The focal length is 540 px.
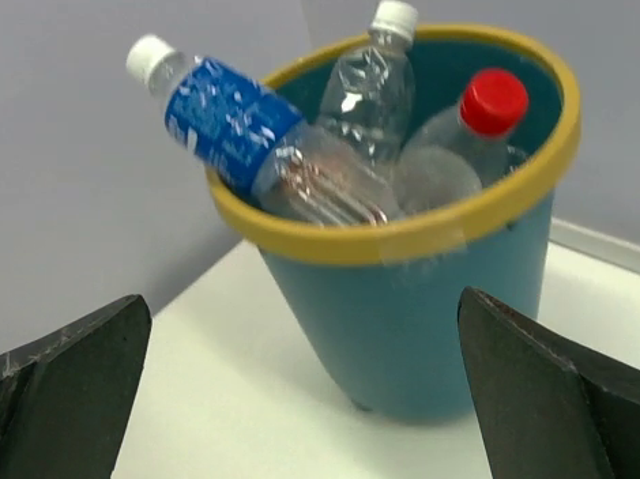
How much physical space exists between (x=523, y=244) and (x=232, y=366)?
37.1 cm

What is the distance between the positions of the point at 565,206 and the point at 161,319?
19.44 inches

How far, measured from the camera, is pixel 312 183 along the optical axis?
12.32 inches

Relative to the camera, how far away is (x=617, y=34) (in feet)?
1.481

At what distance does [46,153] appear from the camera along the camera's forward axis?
54.0cm

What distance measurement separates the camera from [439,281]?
0.295 meters

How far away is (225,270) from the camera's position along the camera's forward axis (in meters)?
0.697

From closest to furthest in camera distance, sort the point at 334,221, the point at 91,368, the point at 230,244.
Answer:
the point at 91,368 → the point at 334,221 → the point at 230,244

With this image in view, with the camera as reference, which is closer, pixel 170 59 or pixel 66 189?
pixel 170 59

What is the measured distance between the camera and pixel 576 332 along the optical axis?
0.505m

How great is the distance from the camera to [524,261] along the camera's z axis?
31.5 cm

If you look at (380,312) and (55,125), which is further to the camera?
(55,125)

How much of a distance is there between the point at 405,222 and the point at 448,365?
138 millimetres

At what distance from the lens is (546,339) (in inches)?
4.12

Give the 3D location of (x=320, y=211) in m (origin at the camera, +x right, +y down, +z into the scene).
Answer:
(0.000, -0.016, 0.311)

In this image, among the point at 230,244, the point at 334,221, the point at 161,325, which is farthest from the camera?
the point at 230,244

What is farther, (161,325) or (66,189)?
(161,325)

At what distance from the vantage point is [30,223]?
1.818 feet

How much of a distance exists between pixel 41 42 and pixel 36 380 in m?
0.509

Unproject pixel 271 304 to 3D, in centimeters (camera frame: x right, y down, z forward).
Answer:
(-5.6, 7.5, 63.2)

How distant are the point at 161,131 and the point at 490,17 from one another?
375 millimetres

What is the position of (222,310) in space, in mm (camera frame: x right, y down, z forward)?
(-116, 85, 644)

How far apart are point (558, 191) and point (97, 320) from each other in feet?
1.893
